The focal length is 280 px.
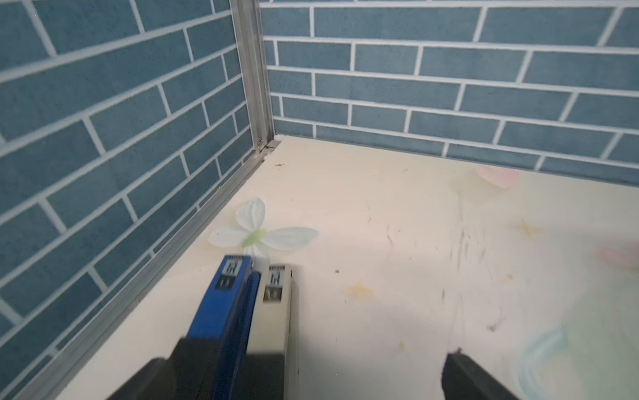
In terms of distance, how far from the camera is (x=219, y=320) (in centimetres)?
18.9

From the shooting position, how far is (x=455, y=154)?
44.8 centimetres

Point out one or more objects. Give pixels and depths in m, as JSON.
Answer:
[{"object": "long blue stapler", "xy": [224, 313], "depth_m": 0.194}, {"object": "pale-topped stapler", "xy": [276, 313], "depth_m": 0.194}]

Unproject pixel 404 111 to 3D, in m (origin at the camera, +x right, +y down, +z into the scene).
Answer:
(0.130, -0.126, 0.441)

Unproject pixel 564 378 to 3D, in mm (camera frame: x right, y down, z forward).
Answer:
(170, 116, 207)

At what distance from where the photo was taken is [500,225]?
317 mm

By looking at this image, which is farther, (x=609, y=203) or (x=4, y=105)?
(x=609, y=203)

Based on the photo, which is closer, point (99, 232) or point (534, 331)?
point (534, 331)

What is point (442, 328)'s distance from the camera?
0.23 meters

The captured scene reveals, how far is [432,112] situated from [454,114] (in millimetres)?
29

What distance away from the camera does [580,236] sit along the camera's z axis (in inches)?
11.98

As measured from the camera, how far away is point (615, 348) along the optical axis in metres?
0.22

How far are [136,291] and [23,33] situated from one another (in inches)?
8.31

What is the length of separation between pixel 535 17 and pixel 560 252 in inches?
9.59

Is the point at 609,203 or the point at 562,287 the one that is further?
the point at 609,203

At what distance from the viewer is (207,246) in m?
0.30

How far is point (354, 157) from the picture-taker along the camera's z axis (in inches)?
16.54

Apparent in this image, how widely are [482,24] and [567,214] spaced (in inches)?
8.93
